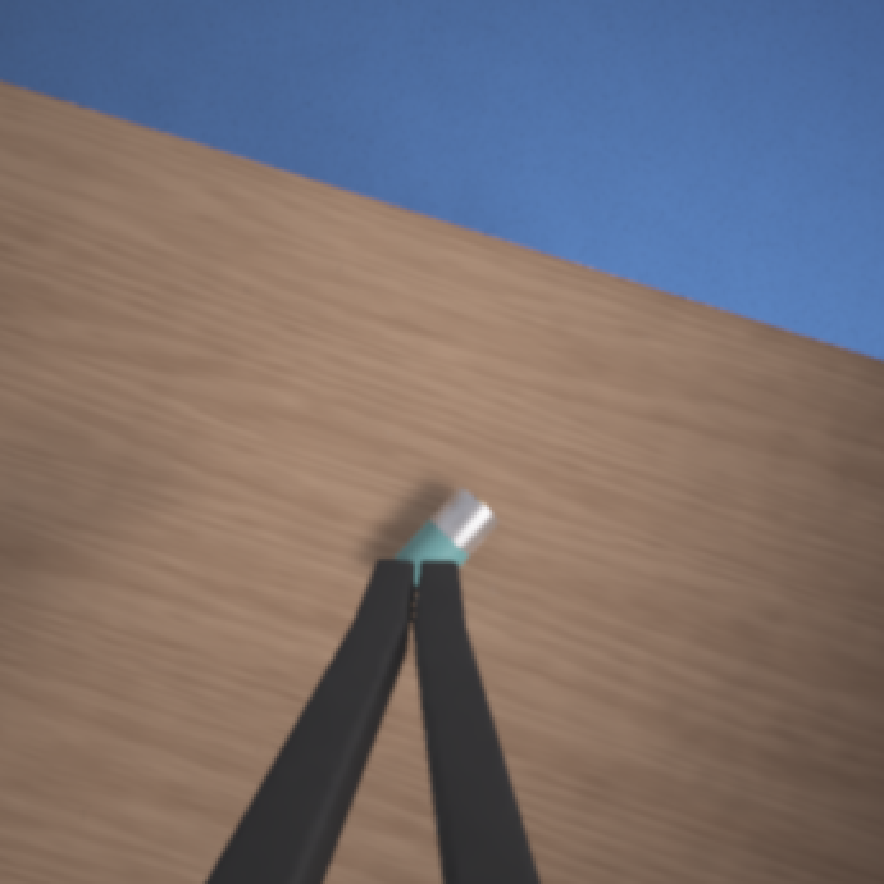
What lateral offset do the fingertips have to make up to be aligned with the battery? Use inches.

Roughly 0.1 in right for the battery.

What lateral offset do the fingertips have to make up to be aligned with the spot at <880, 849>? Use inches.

Roughly 8.1 in right for the spot at <880, 849>.

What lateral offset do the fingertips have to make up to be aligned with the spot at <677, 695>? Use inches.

Roughly 4.4 in right for the spot at <677, 695>.

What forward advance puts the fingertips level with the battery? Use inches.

It's 3.6 in.

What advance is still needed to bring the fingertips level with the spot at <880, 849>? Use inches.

Close to 0.5 in.

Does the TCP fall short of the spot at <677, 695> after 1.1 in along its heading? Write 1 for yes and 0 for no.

1

